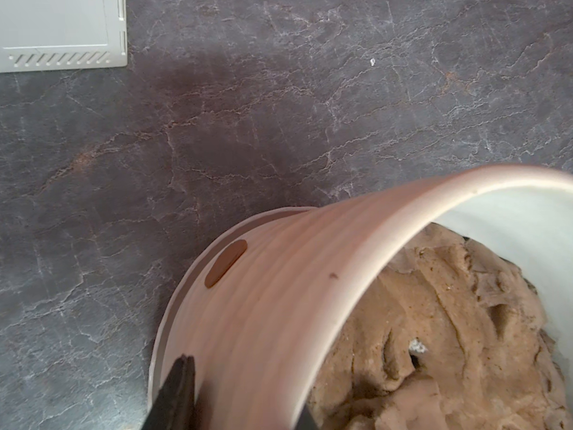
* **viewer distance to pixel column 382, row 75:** 32.4 cm
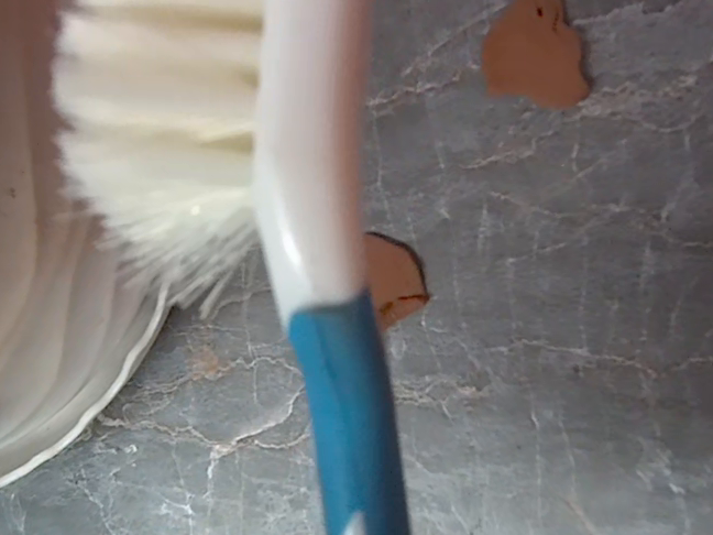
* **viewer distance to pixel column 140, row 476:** 24.8 cm
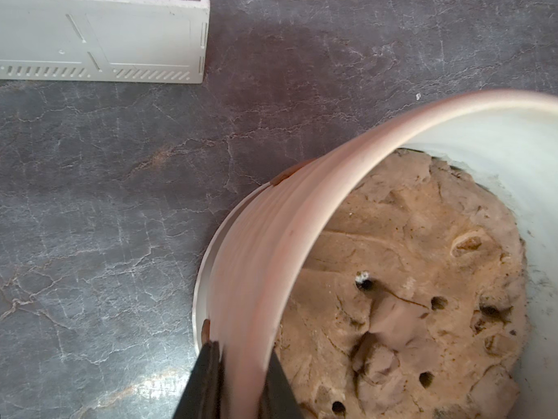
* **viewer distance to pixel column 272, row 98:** 26.1 cm
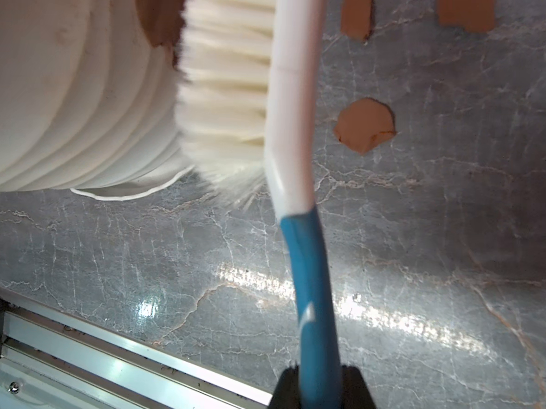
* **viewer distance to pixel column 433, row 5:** 16.8 cm
